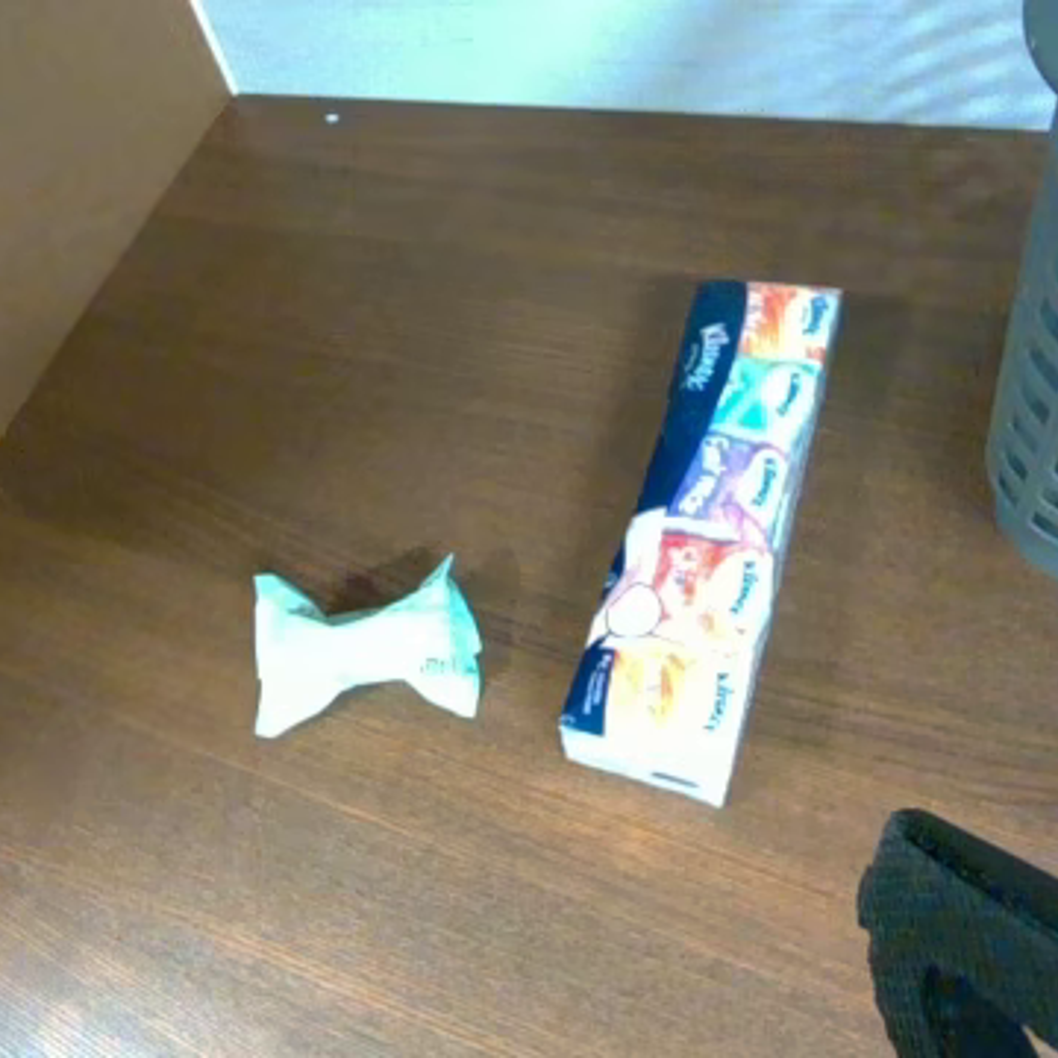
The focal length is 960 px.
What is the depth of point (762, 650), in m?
0.44
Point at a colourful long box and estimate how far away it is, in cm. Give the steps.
Location: (653, 715)
Edge pixels: (639, 511), (784, 550)
Span in the image = √((784 - 639)² + (550 - 511)²) = 150 px
True span ≈ 6.7 cm
Distance = focal length × true span / span in the image = 960 × 6.7 / 150 = 42.9 cm
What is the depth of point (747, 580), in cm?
42.3
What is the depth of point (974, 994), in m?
0.08
